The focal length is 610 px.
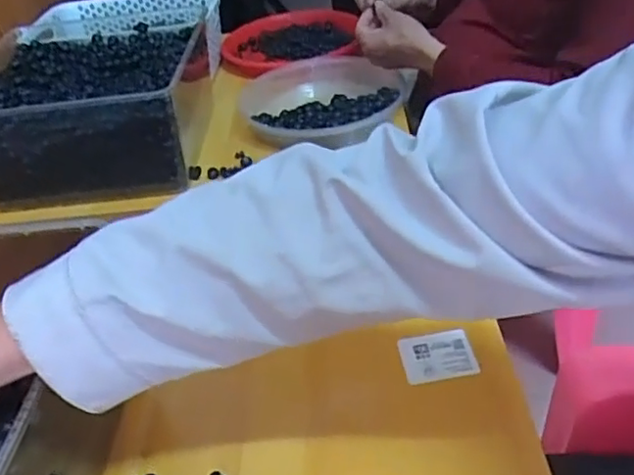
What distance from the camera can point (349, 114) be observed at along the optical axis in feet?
2.692

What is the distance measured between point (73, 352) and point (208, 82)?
682 millimetres

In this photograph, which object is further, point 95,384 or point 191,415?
point 191,415

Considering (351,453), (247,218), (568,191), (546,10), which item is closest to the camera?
(568,191)

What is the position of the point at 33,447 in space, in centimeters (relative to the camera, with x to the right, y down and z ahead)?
(-20.2, 14.9, 44.1)

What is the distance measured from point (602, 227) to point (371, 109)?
0.600 metres

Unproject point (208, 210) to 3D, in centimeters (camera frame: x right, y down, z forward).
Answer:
(-5.5, -1.4, 31.0)

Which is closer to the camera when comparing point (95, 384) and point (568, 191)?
point (568, 191)

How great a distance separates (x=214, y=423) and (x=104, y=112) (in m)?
0.403

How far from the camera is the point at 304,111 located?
855mm

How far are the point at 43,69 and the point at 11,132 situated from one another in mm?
176

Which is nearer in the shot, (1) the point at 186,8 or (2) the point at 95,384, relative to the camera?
(2) the point at 95,384

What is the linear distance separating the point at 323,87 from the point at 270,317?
68.9cm

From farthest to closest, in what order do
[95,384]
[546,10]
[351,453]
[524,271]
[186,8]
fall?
[186,8] > [546,10] > [351,453] > [95,384] > [524,271]

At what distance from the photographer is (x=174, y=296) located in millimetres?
309

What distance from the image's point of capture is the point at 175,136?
0.708m

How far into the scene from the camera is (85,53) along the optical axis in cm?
90.0

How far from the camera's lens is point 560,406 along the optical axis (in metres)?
0.481

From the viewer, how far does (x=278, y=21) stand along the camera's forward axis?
1.121m

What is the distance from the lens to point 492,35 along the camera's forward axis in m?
0.807

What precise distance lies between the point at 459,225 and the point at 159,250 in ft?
0.487

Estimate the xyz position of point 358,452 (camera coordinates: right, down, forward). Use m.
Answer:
(0.030, 0.155, 0.439)

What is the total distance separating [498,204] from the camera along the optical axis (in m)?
0.261
